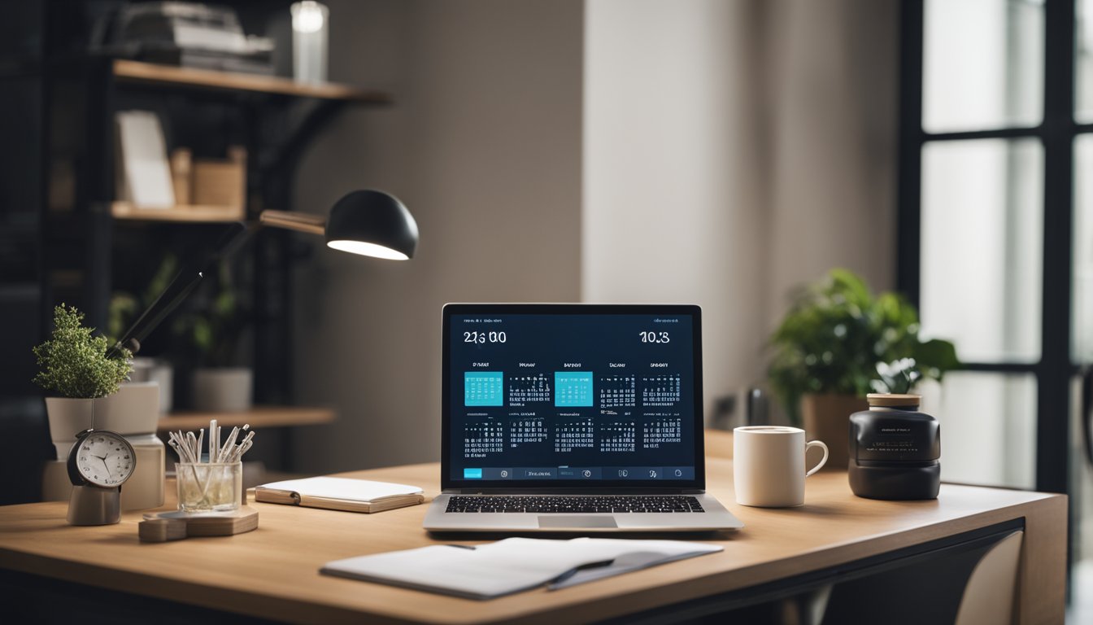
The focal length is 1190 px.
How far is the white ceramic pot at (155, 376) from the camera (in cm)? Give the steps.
Opposite edges: (160, 360), (160, 414)
Real size ≈ 15.8 cm
Size in pixels = 414 - 360 = 54 px
Depth = focal length * real size / size in pixels = 1190 * 15.8 / 54 = 348.2 cm
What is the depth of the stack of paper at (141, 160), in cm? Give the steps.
Opposite edges: (143, 111), (146, 209)
Real size ≈ 28.3 cm
Size in pixels = sqrt((146 - 143)^2 + (209 - 111)^2) = 98 px
Depth = focal length * real size / size in pixels = 1190 * 28.3 / 98 = 343.6 cm
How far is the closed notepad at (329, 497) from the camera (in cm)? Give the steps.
Opposite edges: (256, 486), (420, 502)
Real size ≈ 26.1 cm
Size in pixels = sqrt((420 - 256)^2 + (502 - 486)^2) = 165 px
Depth = focal length * real size / size in pixels = 1190 * 26.1 / 165 = 188.2 cm
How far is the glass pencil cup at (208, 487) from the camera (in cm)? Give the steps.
Opposite edges: (176, 487), (242, 487)
Real size ≈ 9.4 cm
Size in pixels = 242 - 176 = 66 px
Depth = focal length * real size / size in pixels = 1190 * 9.4 / 66 = 169.5 cm
